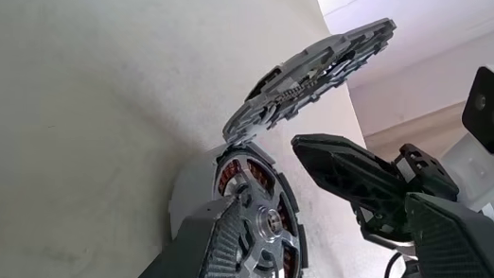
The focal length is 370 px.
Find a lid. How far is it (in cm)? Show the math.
Location: (296, 82)
Edges: (223, 133), (389, 19)
Apparent size = sqrt((389 - 223)**2 + (133 - 19)**2) = 201 px
True size ~ 8.3 cm
Depth = focal length * true size / apparent size = 370 * 8.3 / 201 = 15.3 cm
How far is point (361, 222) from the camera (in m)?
0.238
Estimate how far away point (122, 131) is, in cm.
16.2
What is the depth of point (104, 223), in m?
0.139
